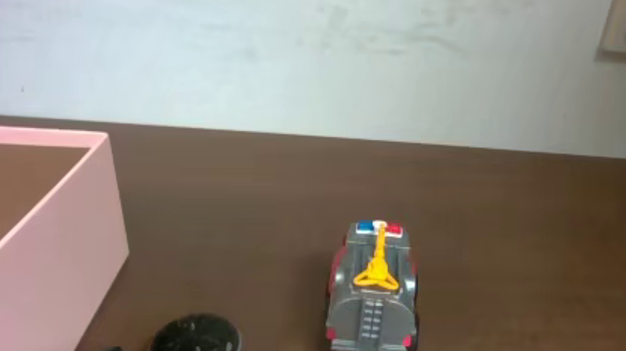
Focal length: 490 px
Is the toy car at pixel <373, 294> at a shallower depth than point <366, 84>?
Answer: yes
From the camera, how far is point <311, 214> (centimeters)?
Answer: Point <311, 214> sits about 46.1 centimeters away.
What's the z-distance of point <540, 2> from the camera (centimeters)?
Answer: 53.5 centimeters, roughly.
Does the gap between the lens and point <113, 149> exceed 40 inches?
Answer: no
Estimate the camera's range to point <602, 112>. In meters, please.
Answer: About 0.588 meters from the camera.
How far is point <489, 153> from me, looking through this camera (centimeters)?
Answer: It's roughly 60.7 centimeters from the lens.
